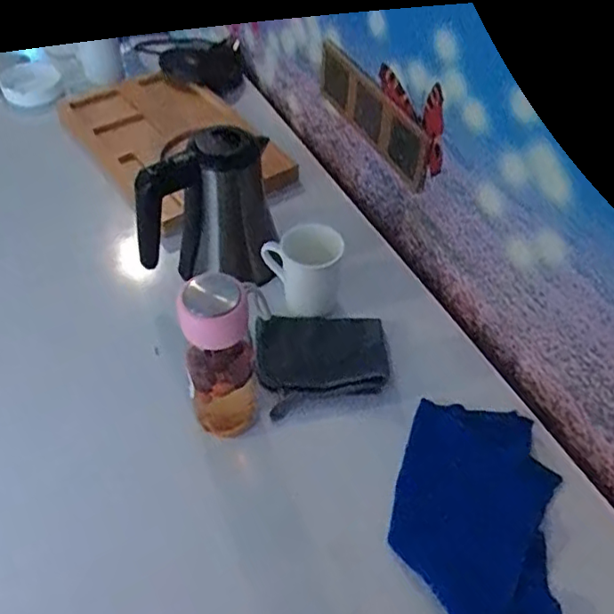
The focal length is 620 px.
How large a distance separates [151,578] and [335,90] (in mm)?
652

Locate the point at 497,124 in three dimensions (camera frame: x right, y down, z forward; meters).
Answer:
(0.189, -0.181, 0.619)

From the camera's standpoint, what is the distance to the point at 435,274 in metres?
0.811

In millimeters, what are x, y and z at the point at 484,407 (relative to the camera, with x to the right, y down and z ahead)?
(197, 112, 691)

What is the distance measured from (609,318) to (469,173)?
0.212 meters

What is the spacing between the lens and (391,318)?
0.773 m

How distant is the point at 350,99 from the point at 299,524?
0.553 meters

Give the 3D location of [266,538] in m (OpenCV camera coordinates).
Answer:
(-0.040, 0.228, 0.613)

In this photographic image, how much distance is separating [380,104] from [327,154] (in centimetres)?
17.9

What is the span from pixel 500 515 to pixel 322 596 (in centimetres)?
19.1

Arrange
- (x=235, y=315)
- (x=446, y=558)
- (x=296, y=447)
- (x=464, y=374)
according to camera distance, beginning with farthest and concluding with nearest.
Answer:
(x=464, y=374)
(x=296, y=447)
(x=446, y=558)
(x=235, y=315)

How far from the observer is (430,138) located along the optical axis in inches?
27.82

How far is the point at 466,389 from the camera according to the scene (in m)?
0.702

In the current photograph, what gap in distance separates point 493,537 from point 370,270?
36.1cm

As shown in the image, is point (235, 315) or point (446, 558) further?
point (446, 558)

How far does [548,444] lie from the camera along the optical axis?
66.2 cm

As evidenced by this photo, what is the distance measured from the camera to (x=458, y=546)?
59.5 centimetres

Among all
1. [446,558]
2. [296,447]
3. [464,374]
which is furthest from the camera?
[464,374]

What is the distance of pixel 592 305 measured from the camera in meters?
0.595

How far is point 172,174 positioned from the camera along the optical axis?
657mm

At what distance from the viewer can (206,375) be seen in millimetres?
594

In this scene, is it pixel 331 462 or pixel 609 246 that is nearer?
pixel 609 246

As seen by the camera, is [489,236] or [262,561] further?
[489,236]
